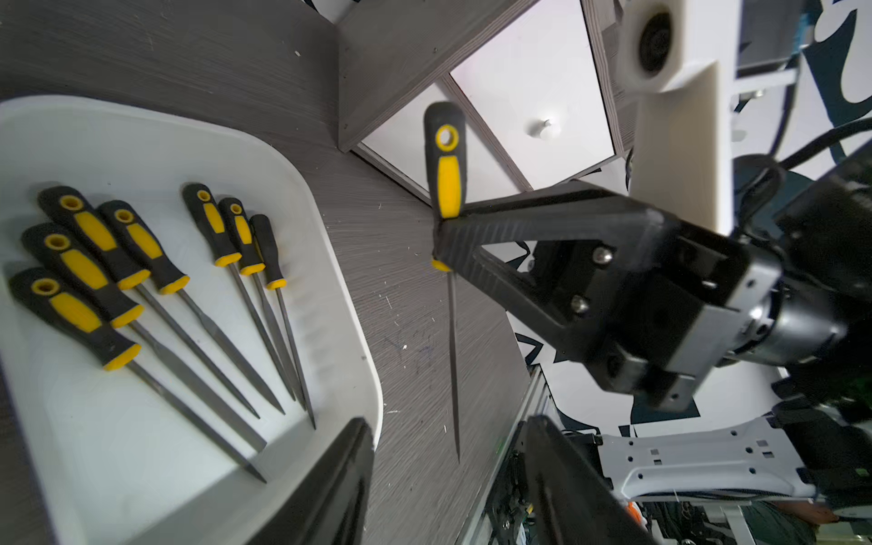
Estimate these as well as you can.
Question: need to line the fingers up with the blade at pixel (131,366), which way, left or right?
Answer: left

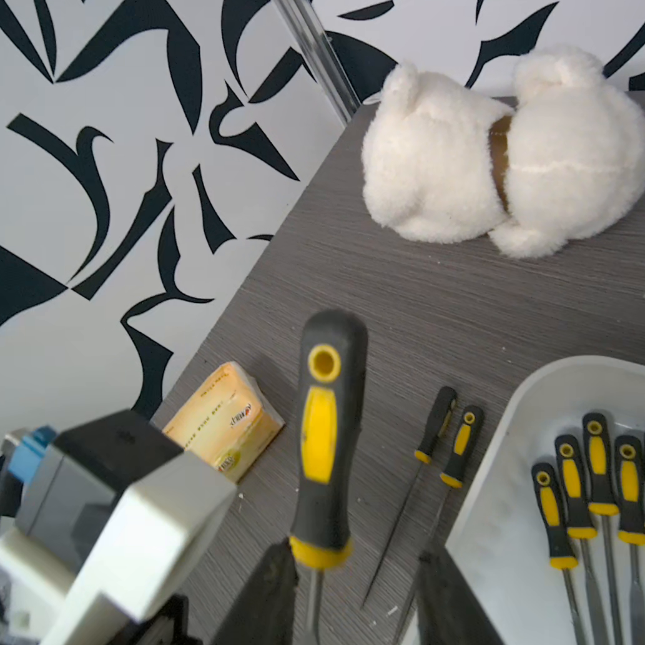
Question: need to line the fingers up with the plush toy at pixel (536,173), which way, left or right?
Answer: right

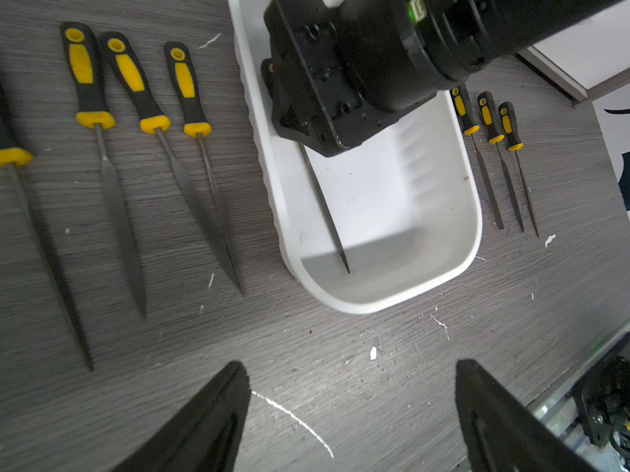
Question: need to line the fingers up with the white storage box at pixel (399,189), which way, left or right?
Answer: right

